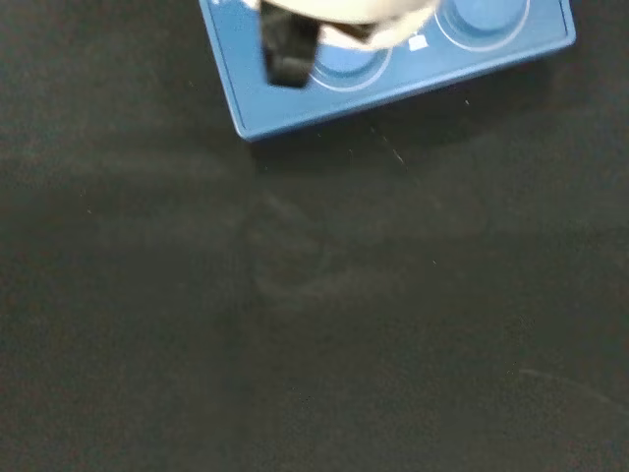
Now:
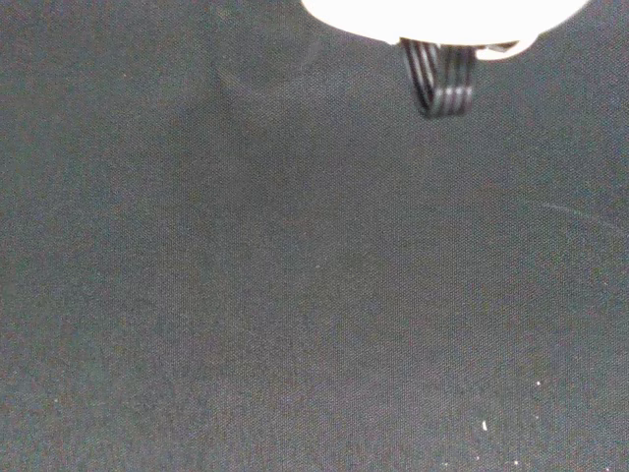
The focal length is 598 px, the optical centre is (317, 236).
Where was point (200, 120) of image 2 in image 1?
[232, 316]
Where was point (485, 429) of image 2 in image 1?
out of view
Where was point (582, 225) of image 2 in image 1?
[549, 387]
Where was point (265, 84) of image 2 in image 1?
[283, 284]
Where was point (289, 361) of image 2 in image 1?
out of view
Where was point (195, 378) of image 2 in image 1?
out of view
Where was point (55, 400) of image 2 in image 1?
out of view
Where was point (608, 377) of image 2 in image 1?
out of view
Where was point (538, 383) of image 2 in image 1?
out of view
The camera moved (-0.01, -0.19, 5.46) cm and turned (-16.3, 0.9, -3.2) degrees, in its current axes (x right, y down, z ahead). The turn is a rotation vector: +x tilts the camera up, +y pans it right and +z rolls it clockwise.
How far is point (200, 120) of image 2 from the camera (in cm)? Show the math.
In image 1: (232, 316)
Lens distortion: small
Corrected for the turn = (232, 316) rotated by (16.3, -0.9, 3.2) degrees = (222, 140)
Disparity in x = 222 - 200 = 22 px
Pixels from centre = 222 - 317 = -95 px
Depth = (focal length * move right - pixels from centre * move ahead) / disparity = (598 * (-0.01) - (-95) * 5.46) / 22 = (-5.98 - (-518.7)) / 22 = 512.72 / 22 = 23.3 cm
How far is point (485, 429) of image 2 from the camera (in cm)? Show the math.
In image 1: out of view, so can't triangulate
Depth ≈ 21.4 cm
